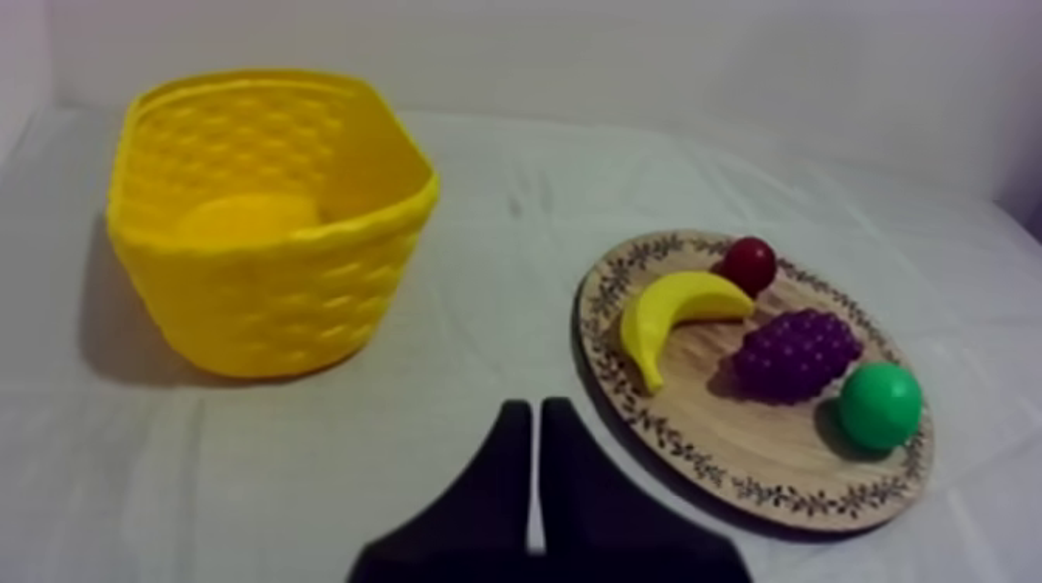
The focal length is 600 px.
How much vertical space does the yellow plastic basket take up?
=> 0.114m
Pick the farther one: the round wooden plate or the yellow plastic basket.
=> the round wooden plate
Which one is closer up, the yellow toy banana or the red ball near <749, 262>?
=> the yellow toy banana
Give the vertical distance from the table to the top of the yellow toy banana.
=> 0.038m
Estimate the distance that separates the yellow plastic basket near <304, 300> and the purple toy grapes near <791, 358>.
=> 0.322m
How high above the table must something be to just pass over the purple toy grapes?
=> 0.053m
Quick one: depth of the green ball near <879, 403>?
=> 0.362m
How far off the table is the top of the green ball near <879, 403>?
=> 0.063m
